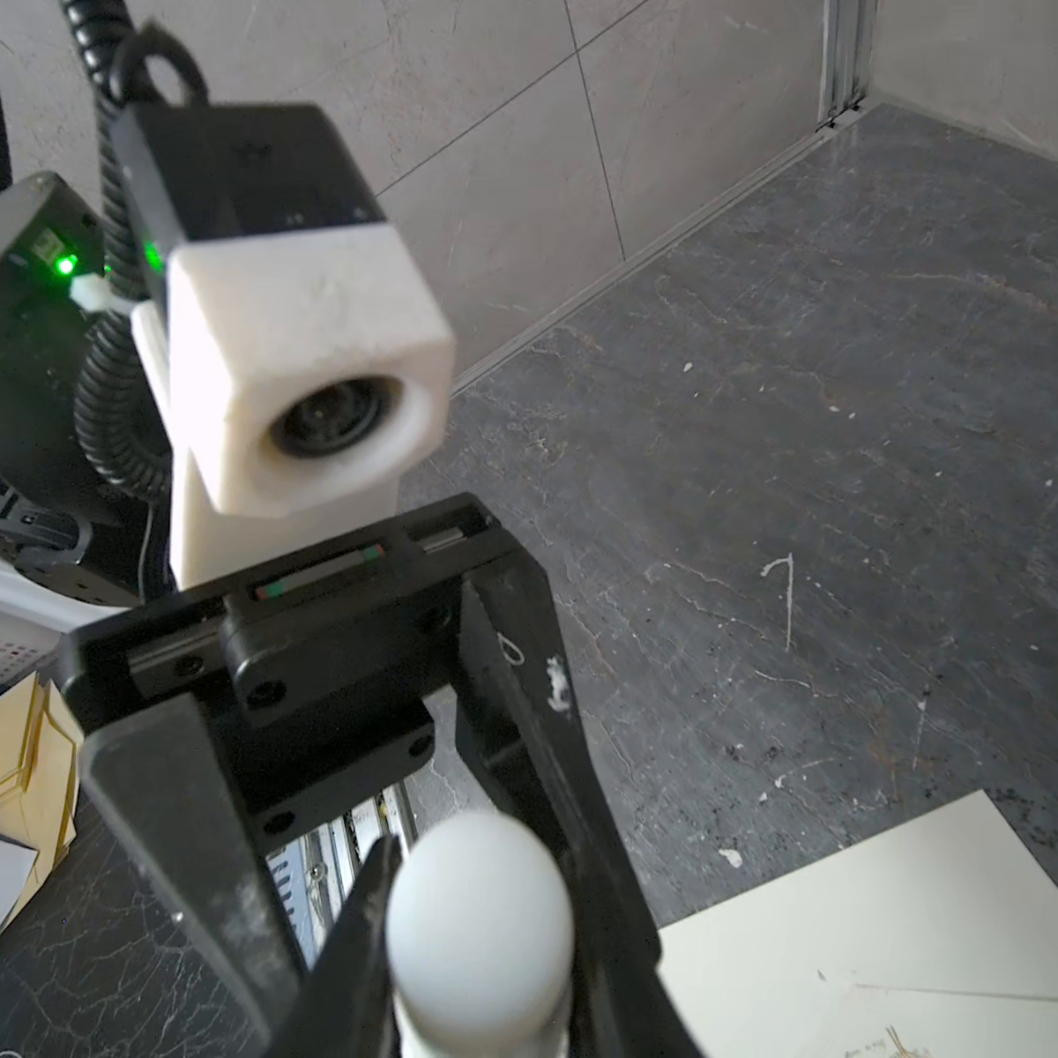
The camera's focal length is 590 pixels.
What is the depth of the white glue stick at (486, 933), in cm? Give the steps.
True span ≈ 2.2 cm
Endpoints: (385, 933), (575, 933)
Span in pixels = 575 − 385 = 190 px
Distance = focal length × true span ÷ span in pixels = 590 × 2.2 ÷ 190 = 6.8 cm
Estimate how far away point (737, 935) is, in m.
0.336
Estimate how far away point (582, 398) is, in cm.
58.3
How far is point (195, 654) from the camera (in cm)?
13.1
